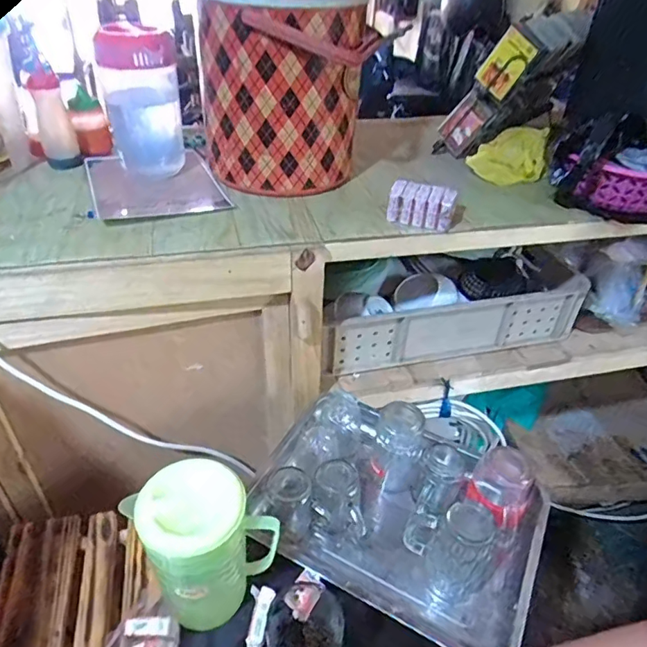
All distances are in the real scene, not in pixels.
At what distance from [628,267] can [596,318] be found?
0.146m

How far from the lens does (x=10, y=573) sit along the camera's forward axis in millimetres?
753

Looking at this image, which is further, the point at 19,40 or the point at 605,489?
the point at 605,489

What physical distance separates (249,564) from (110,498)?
479mm

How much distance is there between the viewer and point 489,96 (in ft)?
3.187

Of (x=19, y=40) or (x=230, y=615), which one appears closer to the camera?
(x=230, y=615)

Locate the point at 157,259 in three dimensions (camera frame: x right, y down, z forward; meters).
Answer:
(-0.235, -0.090, 0.724)

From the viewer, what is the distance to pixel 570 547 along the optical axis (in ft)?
4.801

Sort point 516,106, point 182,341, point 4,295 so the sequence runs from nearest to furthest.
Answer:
1. point 4,295
2. point 182,341
3. point 516,106

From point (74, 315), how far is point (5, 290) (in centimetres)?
9.4

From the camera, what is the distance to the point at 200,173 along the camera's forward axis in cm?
95.5

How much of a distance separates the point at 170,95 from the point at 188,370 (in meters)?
0.494

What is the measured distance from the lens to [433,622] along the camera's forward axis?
2.065ft

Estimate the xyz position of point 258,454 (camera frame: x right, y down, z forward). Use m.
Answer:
(-0.127, 0.256, 1.004)

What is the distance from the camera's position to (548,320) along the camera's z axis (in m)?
1.086

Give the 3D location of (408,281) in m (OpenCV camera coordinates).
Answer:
(0.183, -0.091, 1.105)

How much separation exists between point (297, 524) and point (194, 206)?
1.735 ft

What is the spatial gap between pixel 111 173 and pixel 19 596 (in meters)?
0.695

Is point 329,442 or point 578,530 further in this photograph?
point 578,530

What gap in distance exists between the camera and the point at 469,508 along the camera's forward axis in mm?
626

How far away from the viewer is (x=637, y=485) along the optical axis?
144.8cm

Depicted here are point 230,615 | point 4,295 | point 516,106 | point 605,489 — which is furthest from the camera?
point 605,489

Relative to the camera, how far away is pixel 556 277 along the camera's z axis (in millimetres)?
1218
